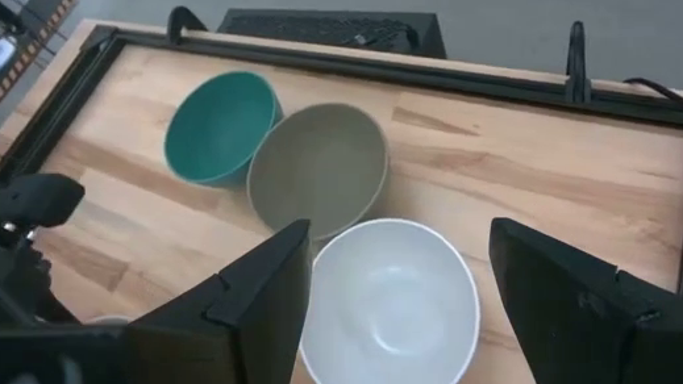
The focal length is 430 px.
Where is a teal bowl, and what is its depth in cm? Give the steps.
Position in the image: (225, 117)
Opposite edges: (190, 181), (252, 73)
Apparent span = sqrt((252 - 190)^2 + (181 - 73)^2) = 125 px
True span ≈ 14.9 cm
Depth = focal length * true span / apparent span = 430 * 14.9 / 125 = 51.3 cm
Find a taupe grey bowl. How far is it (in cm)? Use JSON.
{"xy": [320, 163], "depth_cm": 47.1}
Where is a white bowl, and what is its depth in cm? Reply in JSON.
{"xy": [390, 336], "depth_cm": 39.1}
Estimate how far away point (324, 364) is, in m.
0.346
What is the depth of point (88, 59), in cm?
75.7
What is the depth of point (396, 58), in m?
0.531
